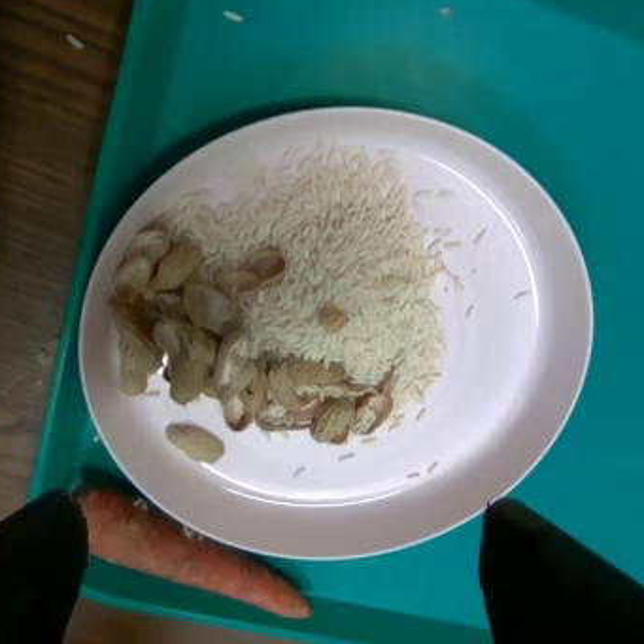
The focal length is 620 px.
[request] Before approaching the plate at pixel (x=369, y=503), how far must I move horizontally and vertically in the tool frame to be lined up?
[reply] 0.037 m to the right; 0.125 m down.
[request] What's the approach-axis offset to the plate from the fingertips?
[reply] About 0.134 m.
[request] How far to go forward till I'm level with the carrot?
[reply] About 0.117 m.
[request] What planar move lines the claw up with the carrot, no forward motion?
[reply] 0.061 m to the left; 0.129 m down.
